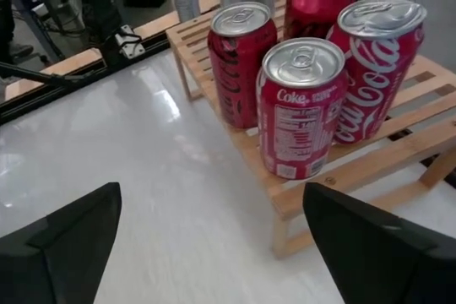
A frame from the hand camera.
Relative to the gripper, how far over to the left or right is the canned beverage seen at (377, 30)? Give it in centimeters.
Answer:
right: 12.2
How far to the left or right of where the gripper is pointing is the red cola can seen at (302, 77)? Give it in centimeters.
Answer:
right: 6.7
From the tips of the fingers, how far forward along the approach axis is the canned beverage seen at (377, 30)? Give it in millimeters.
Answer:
114
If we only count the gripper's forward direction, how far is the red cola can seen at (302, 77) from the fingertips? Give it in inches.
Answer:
3.8
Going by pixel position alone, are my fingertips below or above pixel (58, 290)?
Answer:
above
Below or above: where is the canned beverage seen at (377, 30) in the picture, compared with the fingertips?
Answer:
above
